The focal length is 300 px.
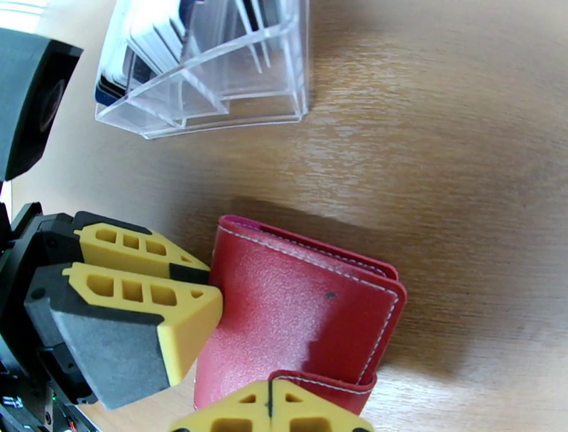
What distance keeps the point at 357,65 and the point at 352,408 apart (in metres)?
0.13

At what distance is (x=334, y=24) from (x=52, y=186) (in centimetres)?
27.5

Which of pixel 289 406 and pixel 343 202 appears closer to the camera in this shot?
pixel 289 406

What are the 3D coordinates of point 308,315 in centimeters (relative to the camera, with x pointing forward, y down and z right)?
(9.6, 2.7, 0.9)

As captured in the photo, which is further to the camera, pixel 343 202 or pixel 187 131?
pixel 187 131

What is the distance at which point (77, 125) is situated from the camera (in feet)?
0.62

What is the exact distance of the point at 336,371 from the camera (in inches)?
3.66

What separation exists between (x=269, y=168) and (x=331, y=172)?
2.6 centimetres

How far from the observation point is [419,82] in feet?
0.30

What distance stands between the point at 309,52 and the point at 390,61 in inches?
1.33

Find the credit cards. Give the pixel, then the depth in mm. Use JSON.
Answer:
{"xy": [163, 35], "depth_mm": 59}

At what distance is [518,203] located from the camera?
0.267 ft

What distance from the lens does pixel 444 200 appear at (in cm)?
9.4

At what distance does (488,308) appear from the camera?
9.0 cm

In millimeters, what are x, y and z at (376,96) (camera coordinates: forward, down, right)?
(99, -52, 36)

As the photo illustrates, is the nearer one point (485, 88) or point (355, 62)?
point (485, 88)

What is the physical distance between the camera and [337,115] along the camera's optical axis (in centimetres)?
10.6

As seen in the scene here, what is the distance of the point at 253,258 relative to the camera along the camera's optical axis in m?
0.10
